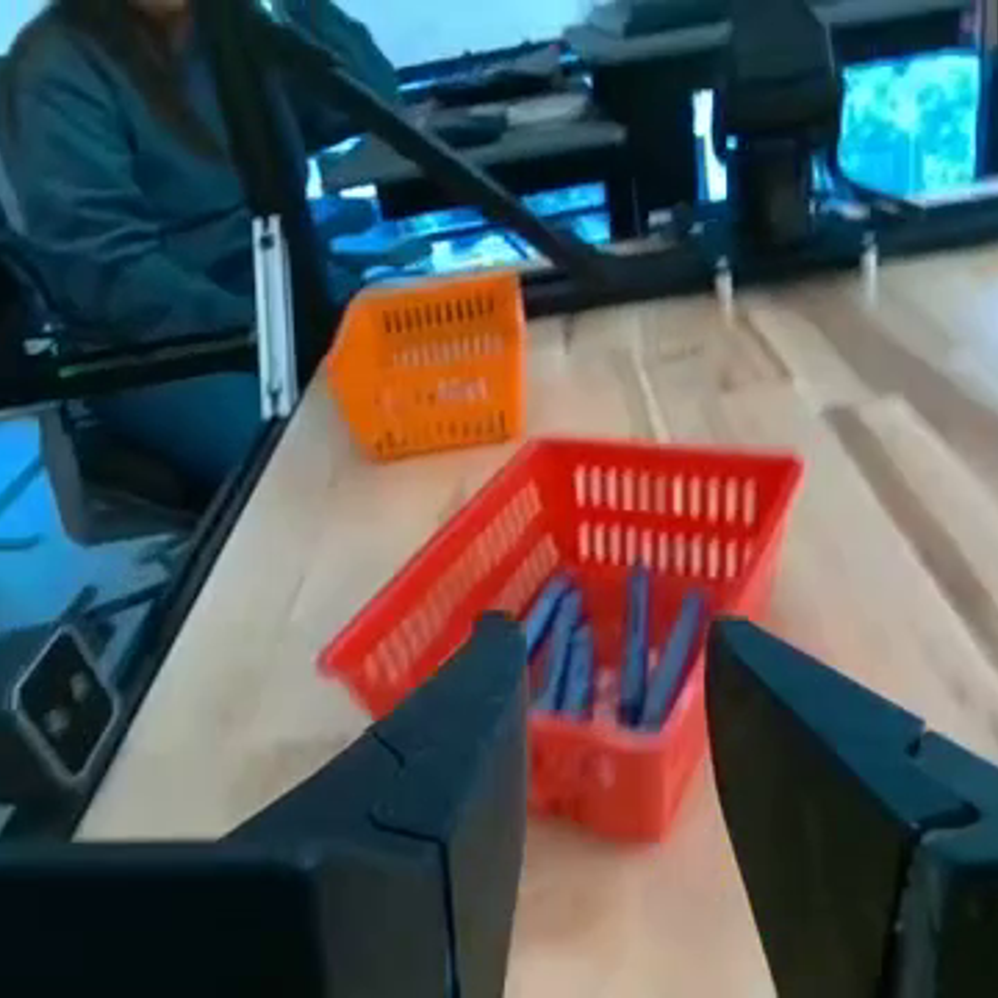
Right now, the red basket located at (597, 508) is 263 mm from the gripper tips.
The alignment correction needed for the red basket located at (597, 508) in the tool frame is 11 mm right and 78 mm down.
